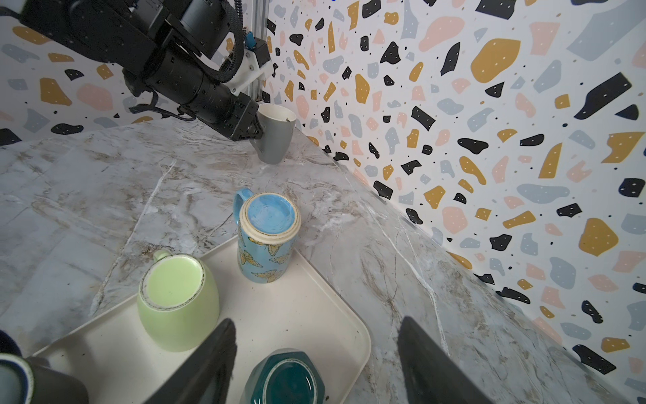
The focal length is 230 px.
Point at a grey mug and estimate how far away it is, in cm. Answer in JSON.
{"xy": [276, 136], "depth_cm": 44.9}
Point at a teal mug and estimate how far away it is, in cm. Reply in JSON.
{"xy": [286, 381], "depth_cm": 19.8}
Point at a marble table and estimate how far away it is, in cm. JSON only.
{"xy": [367, 251], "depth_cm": 46.1}
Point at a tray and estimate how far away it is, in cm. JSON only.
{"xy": [279, 315], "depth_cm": 33.7}
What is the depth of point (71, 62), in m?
0.453
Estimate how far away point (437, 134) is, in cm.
47.7
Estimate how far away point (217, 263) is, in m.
0.362
